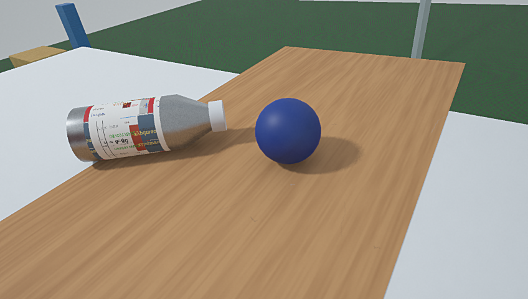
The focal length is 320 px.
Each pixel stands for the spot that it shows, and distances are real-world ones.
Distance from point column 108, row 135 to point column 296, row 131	16.7 cm
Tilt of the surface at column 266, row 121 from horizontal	49°
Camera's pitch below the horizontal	34°
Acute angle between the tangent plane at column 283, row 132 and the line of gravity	27°
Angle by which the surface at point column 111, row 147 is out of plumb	6°
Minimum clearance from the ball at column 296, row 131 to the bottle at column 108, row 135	3.6 cm
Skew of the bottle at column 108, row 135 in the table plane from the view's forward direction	87°
